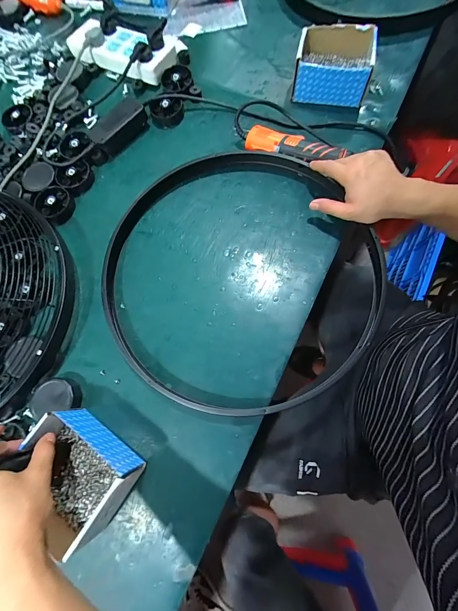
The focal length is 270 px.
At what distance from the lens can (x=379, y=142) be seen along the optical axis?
475 millimetres

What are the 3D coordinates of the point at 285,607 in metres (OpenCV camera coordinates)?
(0.095, 0.513, 0.459)

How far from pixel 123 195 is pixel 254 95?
0.334 m

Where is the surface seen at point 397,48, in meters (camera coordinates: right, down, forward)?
(0.325, -0.494, 0.519)

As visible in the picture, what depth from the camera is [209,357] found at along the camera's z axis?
425 mm

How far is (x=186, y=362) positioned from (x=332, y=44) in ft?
2.135

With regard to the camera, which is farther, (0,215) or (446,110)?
(446,110)

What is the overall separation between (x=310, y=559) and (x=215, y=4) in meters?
1.520

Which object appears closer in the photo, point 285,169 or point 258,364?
point 258,364

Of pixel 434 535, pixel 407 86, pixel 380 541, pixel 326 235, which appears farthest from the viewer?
pixel 380 541

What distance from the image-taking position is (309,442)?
1.642ft

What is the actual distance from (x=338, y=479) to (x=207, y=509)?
0.867ft

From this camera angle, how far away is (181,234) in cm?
48.8

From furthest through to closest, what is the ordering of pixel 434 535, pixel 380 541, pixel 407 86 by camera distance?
pixel 380 541 > pixel 407 86 > pixel 434 535

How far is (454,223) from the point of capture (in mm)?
394

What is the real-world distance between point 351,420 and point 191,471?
0.310m

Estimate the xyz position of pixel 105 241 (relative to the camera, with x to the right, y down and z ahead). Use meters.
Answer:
(-0.230, -0.119, 0.502)

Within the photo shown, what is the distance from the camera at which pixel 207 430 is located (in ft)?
1.292

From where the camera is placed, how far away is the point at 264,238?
1.544 feet

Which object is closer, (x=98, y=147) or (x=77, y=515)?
(x=77, y=515)

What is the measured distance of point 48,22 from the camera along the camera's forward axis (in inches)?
25.89

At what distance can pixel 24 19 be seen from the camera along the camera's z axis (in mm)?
647

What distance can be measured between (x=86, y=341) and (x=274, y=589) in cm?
54.4
